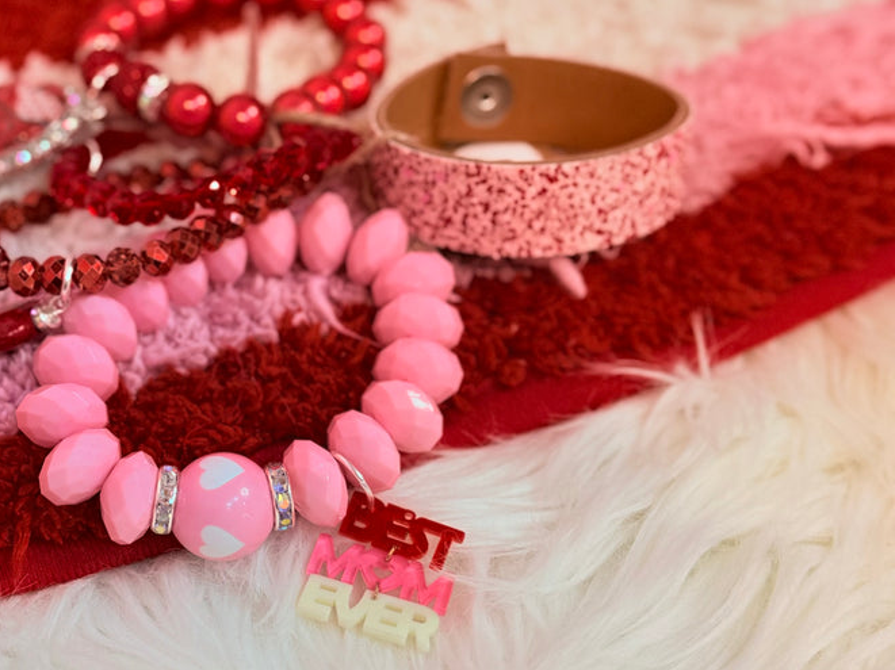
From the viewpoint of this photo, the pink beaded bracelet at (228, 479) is 32.9 centimeters away.
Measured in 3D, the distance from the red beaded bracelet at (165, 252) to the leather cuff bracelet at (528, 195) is 7.2 centimeters.
